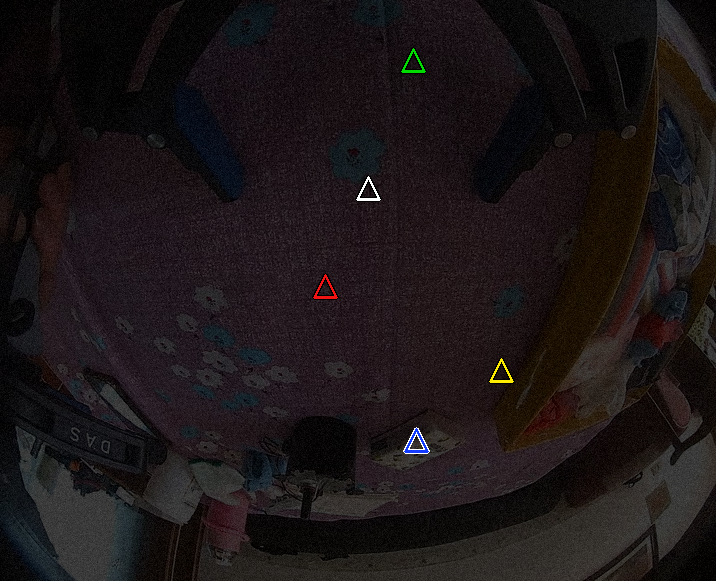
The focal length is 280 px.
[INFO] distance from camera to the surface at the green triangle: 8.1 centimeters.
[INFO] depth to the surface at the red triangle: 14.0 centimeters.
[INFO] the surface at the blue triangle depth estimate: 19.3 centimeters.
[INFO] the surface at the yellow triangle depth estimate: 18.1 centimeters.
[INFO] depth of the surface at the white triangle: 11.2 centimeters.
